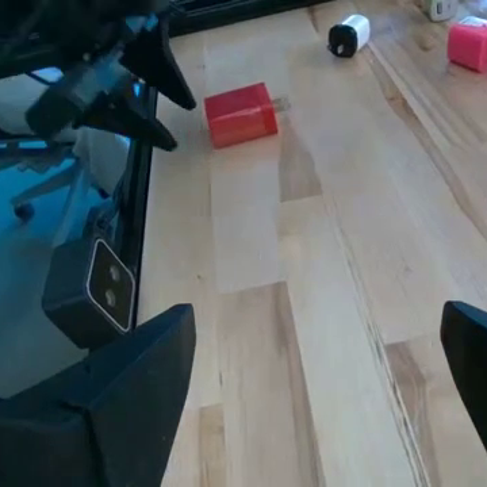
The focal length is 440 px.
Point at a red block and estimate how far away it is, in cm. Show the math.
Position in the image: (240, 108)
Edges: (208, 123), (272, 106)
Apparent span = sqrt((272 - 208)**2 + (123 - 106)**2) = 66 px
Physical span ~ 5.5 cm
Distance = focal length * physical span / apparent span = 440 * 5.5 / 66 = 36.7 cm
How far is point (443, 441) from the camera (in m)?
0.195
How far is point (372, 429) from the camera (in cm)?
20.3
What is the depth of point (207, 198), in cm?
33.6
